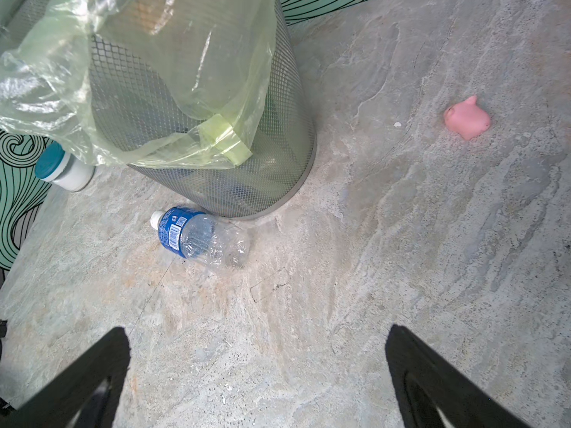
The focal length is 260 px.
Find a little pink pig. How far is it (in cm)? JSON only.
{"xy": [466, 119], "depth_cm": 28.2}
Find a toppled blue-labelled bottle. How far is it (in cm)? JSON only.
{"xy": [208, 240], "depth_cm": 32.1}
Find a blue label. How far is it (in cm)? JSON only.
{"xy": [180, 214], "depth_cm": 35.6}
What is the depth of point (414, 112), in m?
0.34
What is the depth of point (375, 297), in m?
0.27
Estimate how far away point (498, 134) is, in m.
0.28
